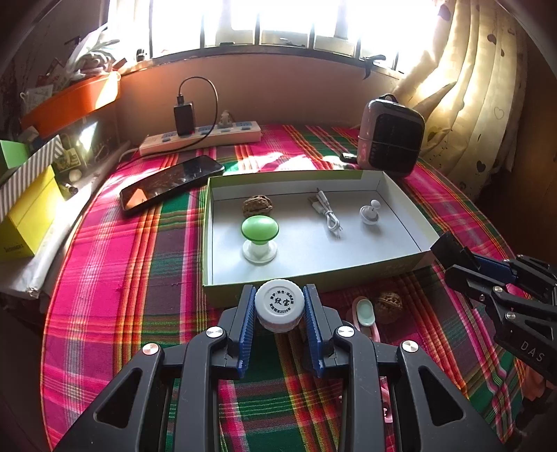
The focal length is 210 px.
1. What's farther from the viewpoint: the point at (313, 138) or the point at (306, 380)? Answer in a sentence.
That's the point at (313, 138).
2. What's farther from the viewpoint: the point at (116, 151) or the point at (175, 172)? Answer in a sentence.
That's the point at (116, 151).
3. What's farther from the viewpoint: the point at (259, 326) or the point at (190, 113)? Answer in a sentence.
That's the point at (190, 113).
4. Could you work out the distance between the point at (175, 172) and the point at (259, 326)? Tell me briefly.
Roughly 25.5 centimeters.
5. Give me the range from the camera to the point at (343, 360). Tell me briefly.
About 6.6 centimeters from the camera.
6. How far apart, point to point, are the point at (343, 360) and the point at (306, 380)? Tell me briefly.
Around 8.7 centimeters, point to point.
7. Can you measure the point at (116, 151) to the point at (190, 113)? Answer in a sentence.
It comes to 25.2 centimeters.
